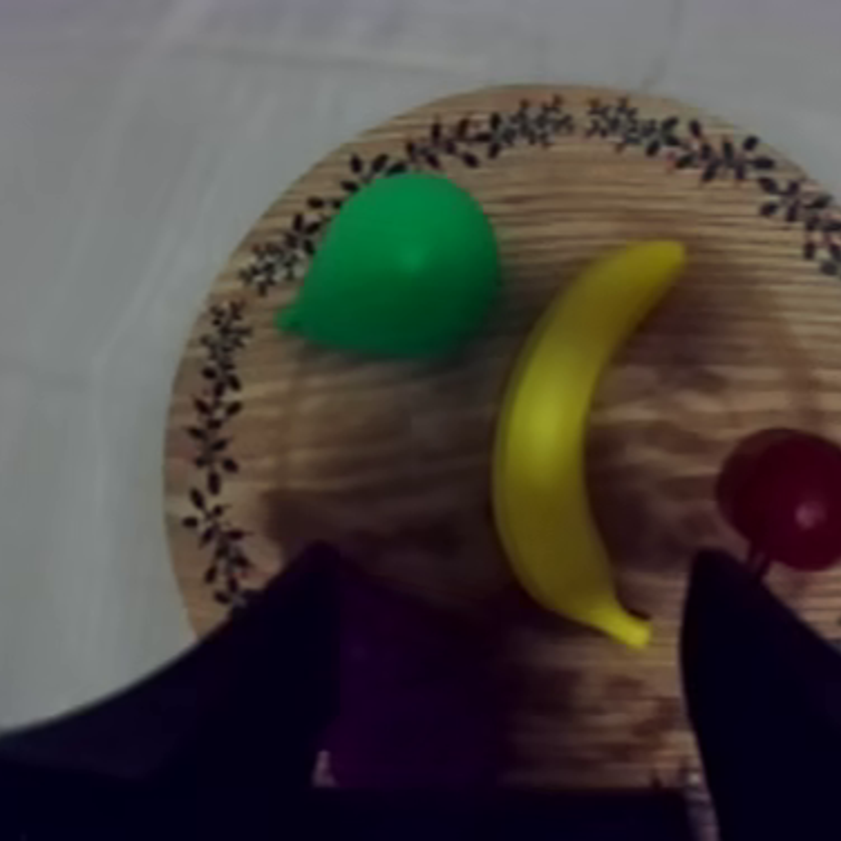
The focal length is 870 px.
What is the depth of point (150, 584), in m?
0.34
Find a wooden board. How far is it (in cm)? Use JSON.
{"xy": [786, 244], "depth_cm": 32.1}
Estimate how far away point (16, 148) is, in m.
0.36
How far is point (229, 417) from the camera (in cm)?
33.3
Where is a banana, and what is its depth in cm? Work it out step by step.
Pixel: (555, 426)
Endpoints: (566, 619), (596, 262)
Apparent size = √((596 - 566)² + (619 - 262)²) = 358 px
Actual size ≈ 12.7 cm
Distance = focal length · actual size / apparent size = 870 · 12.7 / 358 = 30.9 cm
